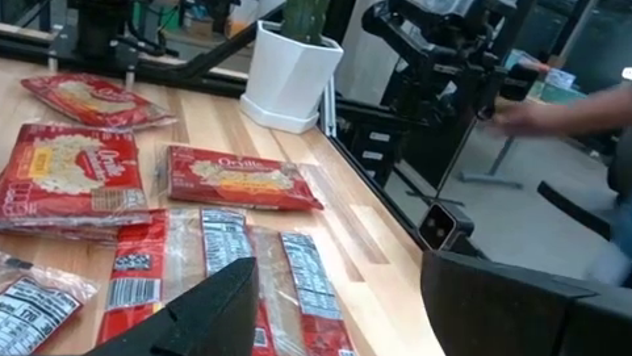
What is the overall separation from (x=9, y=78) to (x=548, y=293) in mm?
709

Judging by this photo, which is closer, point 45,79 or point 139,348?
point 139,348

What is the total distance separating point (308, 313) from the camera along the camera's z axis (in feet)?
1.065

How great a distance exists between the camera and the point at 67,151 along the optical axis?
0.381 metres

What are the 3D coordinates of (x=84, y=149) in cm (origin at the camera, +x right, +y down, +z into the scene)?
(-21.8, -2.7, 39.2)

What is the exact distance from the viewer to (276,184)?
483 mm

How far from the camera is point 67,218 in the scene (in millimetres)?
307

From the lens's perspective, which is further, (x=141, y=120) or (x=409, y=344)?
(x=141, y=120)

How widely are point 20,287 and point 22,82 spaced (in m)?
0.381

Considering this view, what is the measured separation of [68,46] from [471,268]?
72.8 cm

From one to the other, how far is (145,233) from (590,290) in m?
0.319

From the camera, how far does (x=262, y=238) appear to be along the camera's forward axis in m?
0.392

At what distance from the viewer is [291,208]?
0.465m

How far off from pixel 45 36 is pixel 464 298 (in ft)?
2.646

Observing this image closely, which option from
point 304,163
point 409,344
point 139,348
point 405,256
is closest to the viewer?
point 139,348

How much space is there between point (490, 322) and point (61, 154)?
1.317ft

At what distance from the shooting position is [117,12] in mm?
625

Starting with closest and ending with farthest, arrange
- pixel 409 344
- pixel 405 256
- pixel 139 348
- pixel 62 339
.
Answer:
pixel 139 348
pixel 62 339
pixel 409 344
pixel 405 256

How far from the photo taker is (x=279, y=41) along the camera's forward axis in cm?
62.3

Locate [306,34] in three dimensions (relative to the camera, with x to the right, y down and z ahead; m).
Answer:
(-0.015, -0.213, 0.643)

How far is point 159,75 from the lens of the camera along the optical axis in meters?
0.699

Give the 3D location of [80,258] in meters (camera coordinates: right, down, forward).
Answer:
(-0.181, 0.061, 0.315)

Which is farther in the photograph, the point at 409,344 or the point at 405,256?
the point at 405,256
